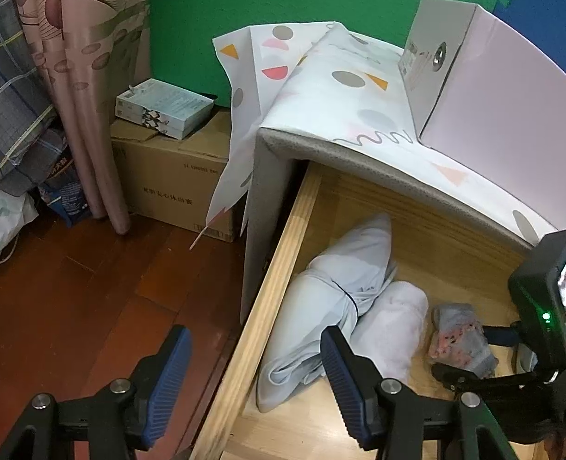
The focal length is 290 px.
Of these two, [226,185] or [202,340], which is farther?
[202,340]

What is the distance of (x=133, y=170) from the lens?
0.511 metres

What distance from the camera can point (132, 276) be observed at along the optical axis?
54.3cm

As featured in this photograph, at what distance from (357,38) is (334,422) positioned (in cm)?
44.5

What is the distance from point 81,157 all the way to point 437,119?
563mm

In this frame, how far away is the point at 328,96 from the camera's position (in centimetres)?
19.2

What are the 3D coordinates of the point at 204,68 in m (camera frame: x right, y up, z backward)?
(-0.154, 0.342, -0.510)

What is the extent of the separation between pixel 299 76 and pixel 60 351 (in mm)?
631

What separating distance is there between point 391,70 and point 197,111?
1.229 feet

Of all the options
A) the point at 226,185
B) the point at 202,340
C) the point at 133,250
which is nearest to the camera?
the point at 226,185

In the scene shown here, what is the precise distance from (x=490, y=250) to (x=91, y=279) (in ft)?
2.393

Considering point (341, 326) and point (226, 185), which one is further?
point (226, 185)

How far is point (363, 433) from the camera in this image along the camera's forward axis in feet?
0.197

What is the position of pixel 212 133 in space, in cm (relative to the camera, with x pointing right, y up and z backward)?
(-13.1, 18.8, -51.3)

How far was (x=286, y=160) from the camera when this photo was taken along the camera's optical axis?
0.180 metres

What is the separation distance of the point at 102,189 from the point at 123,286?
213 millimetres

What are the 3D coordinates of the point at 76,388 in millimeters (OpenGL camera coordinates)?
(-396, -303, -377)

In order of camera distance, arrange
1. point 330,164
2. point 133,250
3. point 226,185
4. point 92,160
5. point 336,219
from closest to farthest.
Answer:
point 330,164, point 226,185, point 336,219, point 92,160, point 133,250

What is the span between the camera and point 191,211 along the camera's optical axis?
22.55 inches

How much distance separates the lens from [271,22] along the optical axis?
42.2cm

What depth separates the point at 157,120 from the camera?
1.565 ft

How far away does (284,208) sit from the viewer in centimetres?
22.6
